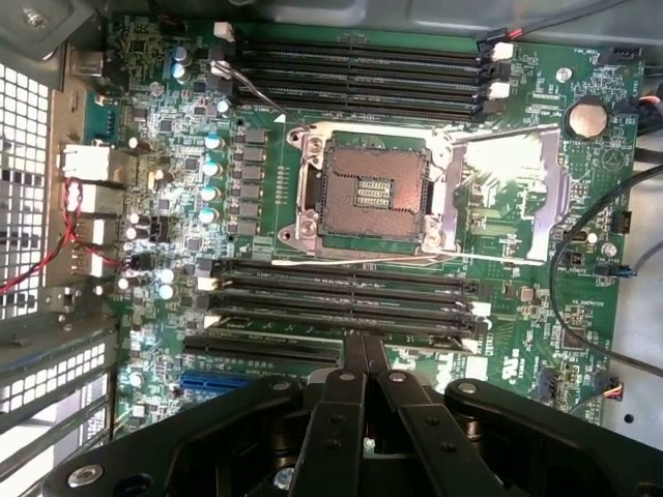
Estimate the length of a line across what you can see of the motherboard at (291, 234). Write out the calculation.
Physical size ≈ 22.9 cm
Endpoints: (110, 224), (553, 249)
Apparent size = √((553 - 110)² + (249 - 224)²) = 444 px
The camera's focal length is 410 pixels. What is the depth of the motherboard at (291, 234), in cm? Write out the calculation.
Depth = focal length · physical size / apparent size = 410 · 22.9 / 444 = 21.1 cm
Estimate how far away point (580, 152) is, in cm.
22.4
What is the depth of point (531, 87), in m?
0.22
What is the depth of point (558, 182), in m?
0.17
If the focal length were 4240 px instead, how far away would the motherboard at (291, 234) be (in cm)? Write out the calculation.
Depth = focal length · physical size / apparent size = 4240 · 22.9 / 444 = 218.7 cm
